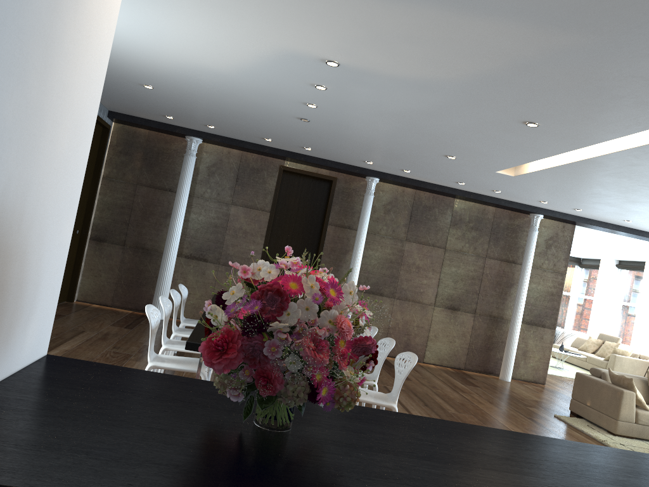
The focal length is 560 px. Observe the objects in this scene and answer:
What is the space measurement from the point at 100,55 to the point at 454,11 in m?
2.12

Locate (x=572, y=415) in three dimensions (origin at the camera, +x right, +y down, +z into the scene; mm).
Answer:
(3419, 2362, 7744)

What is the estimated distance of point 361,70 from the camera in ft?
14.8

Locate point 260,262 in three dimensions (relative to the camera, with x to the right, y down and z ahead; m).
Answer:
(-0.20, 0.06, 1.71)

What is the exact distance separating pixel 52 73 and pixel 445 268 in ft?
28.6

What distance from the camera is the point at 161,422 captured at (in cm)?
154

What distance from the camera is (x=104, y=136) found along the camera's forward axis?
28.7 feet

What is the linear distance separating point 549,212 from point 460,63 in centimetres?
628

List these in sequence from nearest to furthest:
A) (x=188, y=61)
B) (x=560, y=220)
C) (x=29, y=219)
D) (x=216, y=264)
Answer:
(x=29, y=219)
(x=188, y=61)
(x=216, y=264)
(x=560, y=220)

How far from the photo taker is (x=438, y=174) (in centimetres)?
831

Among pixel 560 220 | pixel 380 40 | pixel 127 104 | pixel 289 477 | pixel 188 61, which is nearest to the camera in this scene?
pixel 289 477

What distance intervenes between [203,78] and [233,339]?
4682 mm

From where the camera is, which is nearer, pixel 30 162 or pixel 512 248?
pixel 30 162

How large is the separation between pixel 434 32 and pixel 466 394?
5.49 metres

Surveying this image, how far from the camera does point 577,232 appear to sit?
11701mm

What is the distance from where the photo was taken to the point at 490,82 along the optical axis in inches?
166

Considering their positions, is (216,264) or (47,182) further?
(216,264)

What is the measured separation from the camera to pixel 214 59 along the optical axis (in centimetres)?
500

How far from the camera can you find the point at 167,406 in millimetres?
1686

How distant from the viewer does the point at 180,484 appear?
119 centimetres

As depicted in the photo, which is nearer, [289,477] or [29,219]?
[289,477]

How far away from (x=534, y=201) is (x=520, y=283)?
147 cm

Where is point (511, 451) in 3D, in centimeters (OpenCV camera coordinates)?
(65, 72, 195)
